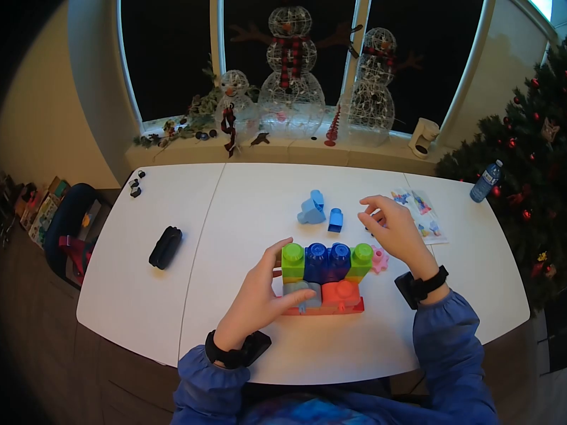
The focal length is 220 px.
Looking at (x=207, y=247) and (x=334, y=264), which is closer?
(x=334, y=264)

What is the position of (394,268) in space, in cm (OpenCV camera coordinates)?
(25.0, 12.9, 44.0)

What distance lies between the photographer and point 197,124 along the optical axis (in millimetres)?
1446

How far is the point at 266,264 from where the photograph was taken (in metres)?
0.289

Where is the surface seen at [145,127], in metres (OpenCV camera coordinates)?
(-1.197, -0.708, 1.472)

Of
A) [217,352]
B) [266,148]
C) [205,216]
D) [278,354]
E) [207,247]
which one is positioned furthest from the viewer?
[266,148]

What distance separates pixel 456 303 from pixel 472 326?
51mm

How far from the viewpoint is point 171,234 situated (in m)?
0.483

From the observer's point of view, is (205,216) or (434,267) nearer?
(434,267)

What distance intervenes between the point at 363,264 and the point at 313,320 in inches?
7.12

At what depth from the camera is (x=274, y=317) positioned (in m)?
0.276

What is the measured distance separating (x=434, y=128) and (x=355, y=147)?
59.3 cm

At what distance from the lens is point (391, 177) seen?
61.2 centimetres

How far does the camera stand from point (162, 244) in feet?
1.526

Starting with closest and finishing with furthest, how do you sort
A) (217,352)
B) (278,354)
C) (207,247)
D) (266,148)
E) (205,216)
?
(217,352) → (278,354) → (207,247) → (205,216) → (266,148)

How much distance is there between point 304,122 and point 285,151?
228mm

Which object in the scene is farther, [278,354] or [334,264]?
[278,354]

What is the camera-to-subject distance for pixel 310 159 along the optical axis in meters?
1.333

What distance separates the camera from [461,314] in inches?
8.68

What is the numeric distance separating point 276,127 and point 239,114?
253 millimetres

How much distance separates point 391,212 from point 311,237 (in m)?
0.238

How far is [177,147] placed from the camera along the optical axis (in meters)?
1.299

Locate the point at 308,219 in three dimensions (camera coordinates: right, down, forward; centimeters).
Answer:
(5.8, 1.5, 51.0)
